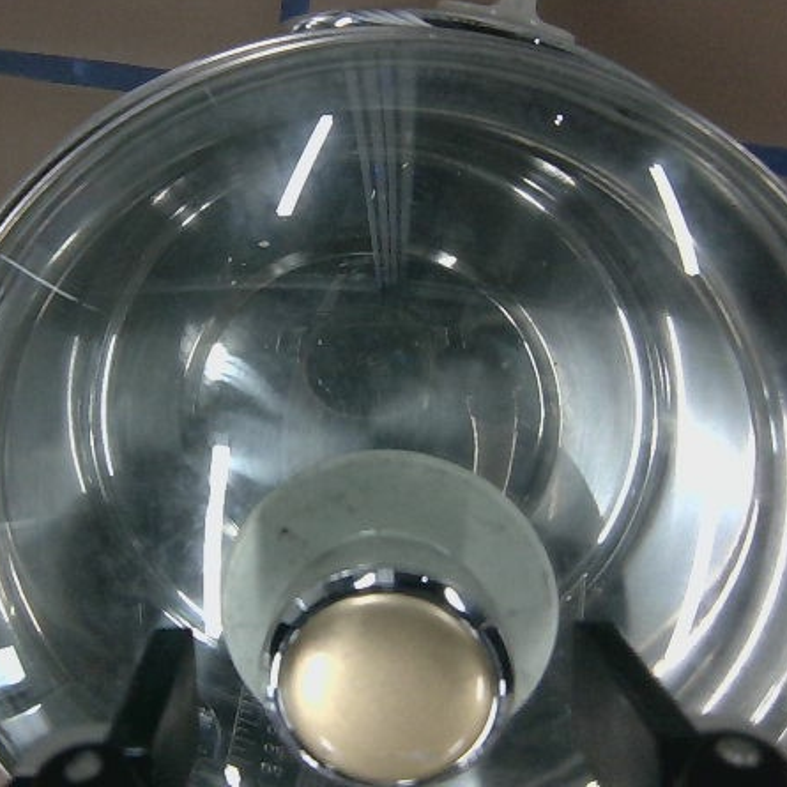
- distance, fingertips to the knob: 17 mm.
